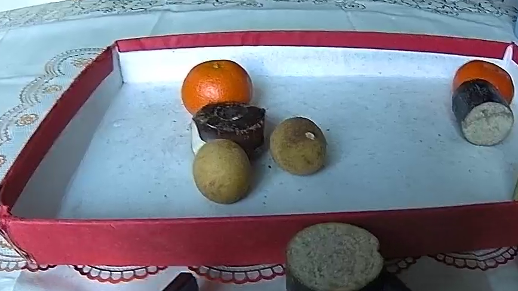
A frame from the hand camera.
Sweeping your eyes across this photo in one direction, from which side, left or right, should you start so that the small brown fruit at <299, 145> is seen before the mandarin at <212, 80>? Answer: right
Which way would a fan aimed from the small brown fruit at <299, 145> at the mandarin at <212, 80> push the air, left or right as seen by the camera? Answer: left
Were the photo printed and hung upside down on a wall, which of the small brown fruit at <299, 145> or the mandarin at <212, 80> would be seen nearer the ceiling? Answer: the small brown fruit
